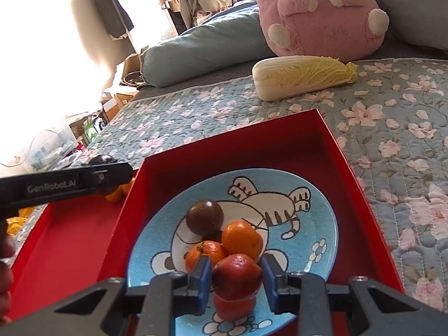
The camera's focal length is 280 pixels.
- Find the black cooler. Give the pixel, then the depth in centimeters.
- No black cooler in view, so I can't say.
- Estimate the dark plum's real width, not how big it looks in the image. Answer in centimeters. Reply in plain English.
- About 4.0 centimetres.
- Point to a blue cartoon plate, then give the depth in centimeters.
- 326,221, 23.9 centimetres
